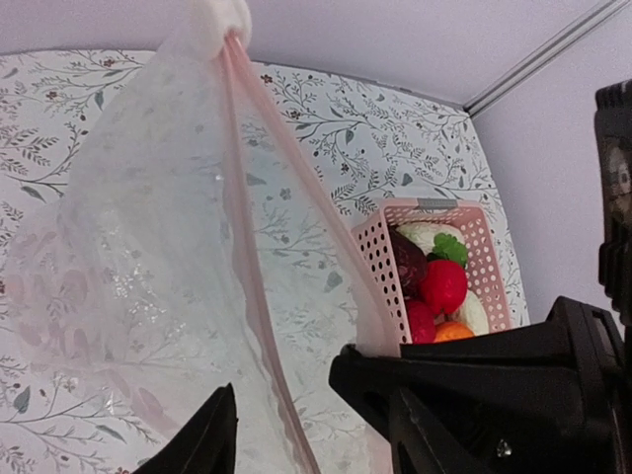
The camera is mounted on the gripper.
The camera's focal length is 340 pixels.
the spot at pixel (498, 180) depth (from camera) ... 0.698 m
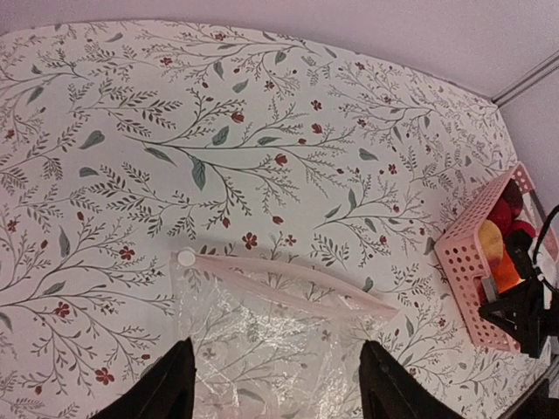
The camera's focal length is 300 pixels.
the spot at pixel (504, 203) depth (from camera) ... 0.389 m
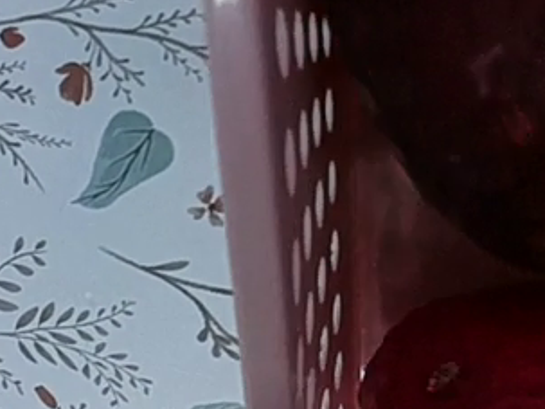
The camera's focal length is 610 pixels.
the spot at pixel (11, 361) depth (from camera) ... 0.188 m
